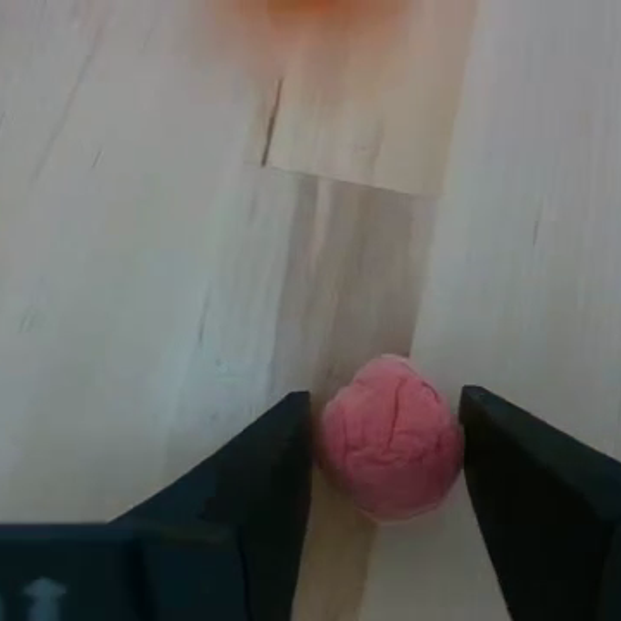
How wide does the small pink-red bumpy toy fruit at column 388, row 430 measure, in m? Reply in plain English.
Maybe 0.025 metres.
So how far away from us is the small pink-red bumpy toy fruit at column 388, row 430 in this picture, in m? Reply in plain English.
About 0.092 metres.
